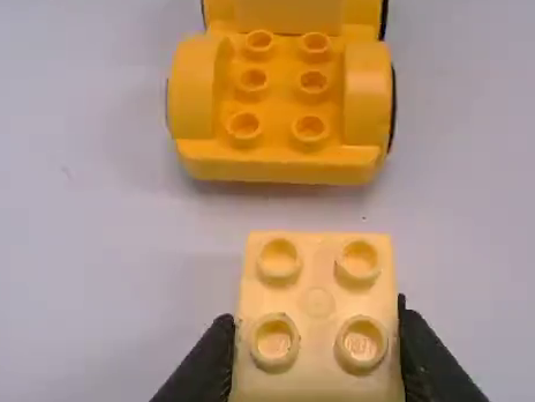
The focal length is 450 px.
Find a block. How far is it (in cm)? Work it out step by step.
Position in the image: (268, 108)
Edge pixels: (167, 102), (392, 110)
Apparent size = √((392 - 167)² + (110 - 102)²) = 225 px
Actual size ≈ 5.5 cm
Depth = focal length · actual size / apparent size = 450 · 5.5 / 225 = 11.0 cm
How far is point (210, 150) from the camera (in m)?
0.112
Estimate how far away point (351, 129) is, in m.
0.110
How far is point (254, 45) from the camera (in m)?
0.127
